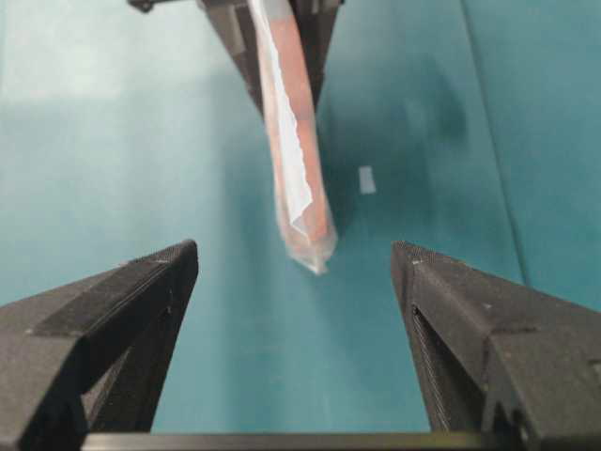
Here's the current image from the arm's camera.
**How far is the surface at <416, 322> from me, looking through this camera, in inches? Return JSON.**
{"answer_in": 5.3}

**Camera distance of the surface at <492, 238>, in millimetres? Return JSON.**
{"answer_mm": 383}

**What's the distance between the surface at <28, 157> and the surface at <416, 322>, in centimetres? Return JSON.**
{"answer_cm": 36.2}

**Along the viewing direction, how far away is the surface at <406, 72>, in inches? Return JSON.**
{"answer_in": 16.5}

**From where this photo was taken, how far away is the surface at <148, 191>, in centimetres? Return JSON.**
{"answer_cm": 40.6}

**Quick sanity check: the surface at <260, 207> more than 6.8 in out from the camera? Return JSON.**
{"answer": true}

